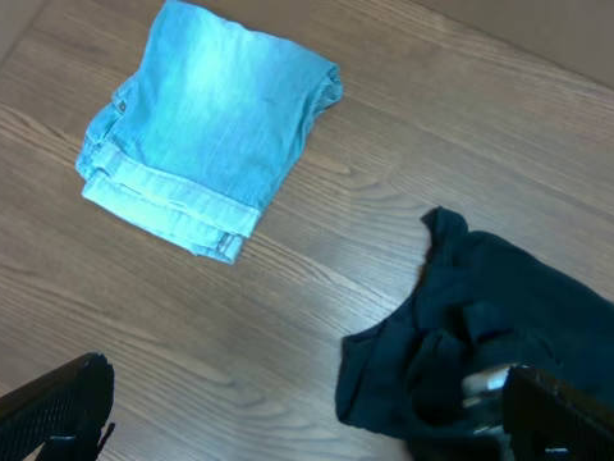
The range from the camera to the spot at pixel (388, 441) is 45.2 cm.
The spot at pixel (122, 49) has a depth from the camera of 54.7 cm.
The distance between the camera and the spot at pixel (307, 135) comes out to 52.3 cm.
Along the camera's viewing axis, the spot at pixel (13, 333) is 47.6 cm out.
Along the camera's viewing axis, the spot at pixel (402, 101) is 53.3 cm out.
